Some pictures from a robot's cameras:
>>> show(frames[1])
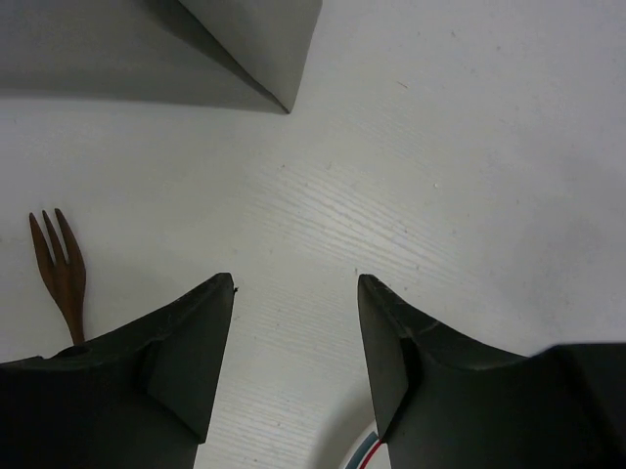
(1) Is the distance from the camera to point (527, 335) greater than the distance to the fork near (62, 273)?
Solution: yes
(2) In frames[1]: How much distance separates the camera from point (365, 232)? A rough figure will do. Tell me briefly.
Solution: 28 centimeters, roughly.
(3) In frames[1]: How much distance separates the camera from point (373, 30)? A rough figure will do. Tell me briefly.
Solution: The depth is 28 centimeters.
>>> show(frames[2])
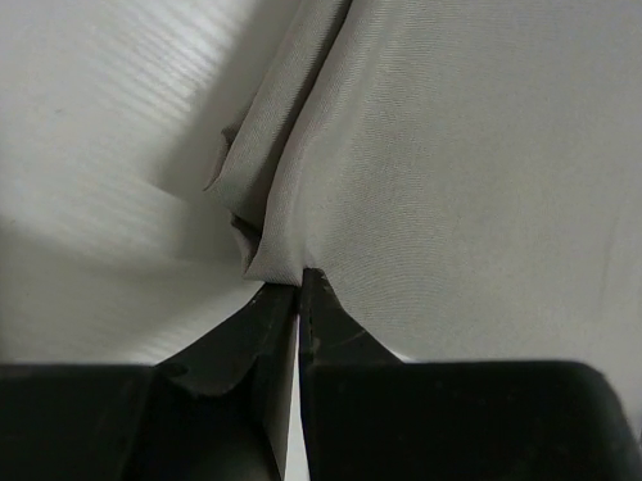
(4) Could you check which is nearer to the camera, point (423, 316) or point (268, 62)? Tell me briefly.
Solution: Going with point (268, 62).
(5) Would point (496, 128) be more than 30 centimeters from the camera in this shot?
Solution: no
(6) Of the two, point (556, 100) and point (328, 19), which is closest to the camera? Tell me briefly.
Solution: Closer: point (328, 19)
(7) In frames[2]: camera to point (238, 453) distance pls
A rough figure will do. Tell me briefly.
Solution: 6 centimeters or so.
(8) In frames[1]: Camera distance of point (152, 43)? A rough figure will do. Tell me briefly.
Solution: It's roughly 24 centimeters from the lens.
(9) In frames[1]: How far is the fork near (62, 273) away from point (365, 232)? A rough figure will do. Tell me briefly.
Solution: About 20 centimeters, straight-line.
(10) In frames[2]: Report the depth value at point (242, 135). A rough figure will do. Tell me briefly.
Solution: Roughly 13 centimeters from the viewpoint.
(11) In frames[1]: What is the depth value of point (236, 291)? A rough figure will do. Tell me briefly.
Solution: Depth: 26 centimeters.
